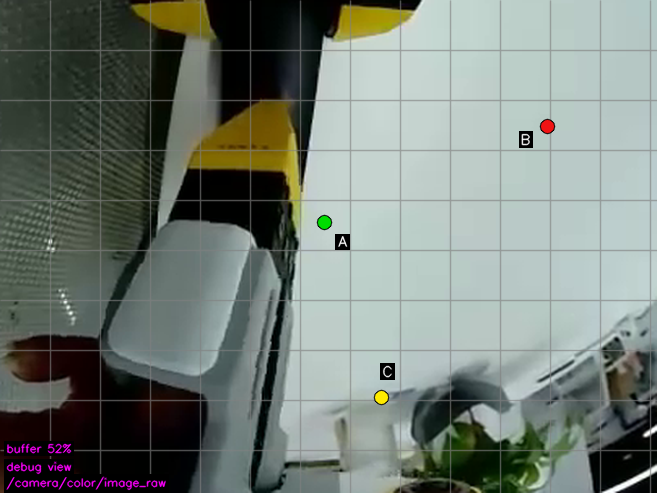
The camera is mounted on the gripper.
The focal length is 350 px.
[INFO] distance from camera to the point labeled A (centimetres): 20
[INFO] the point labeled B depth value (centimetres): 17
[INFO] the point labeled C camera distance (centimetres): 52
